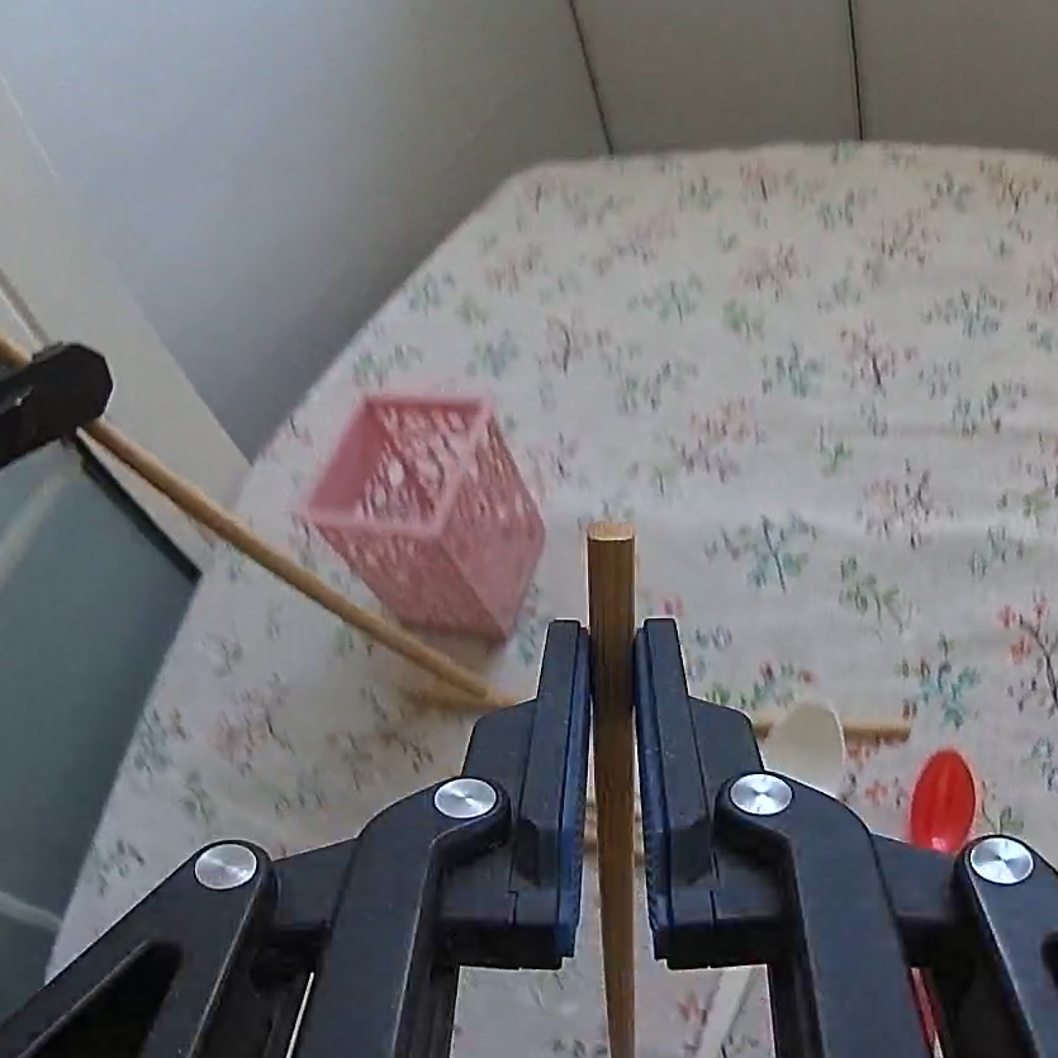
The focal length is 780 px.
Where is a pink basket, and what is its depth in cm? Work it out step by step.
Location: (422, 456)
Edge pixels: (327, 465), (540, 550)
Size in the image = √((540 - 327)² + (550 - 465)²) = 229 px
Actual size ≈ 11.6 cm
Distance = focal length × actual size / size in the image = 780 × 11.6 / 229 = 39.5 cm
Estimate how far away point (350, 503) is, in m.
0.359
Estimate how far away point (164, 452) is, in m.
0.423
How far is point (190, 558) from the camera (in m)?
0.444
